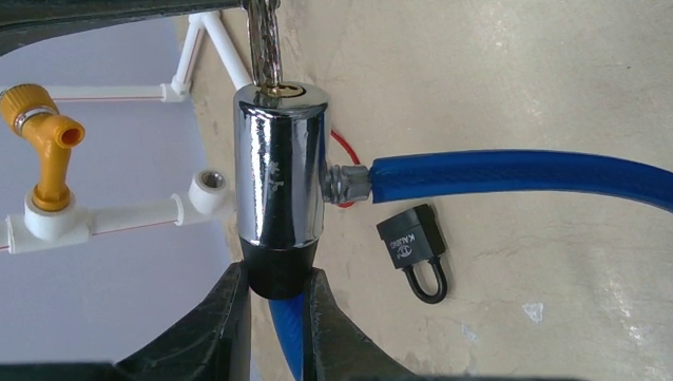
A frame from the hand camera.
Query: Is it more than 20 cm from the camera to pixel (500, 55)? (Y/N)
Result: Y
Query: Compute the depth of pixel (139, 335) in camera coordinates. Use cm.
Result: 68.9
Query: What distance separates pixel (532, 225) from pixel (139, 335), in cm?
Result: 60.4
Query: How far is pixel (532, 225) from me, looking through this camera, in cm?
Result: 35.4
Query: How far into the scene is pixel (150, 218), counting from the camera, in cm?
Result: 43.4
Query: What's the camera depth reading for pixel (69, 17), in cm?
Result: 10.4
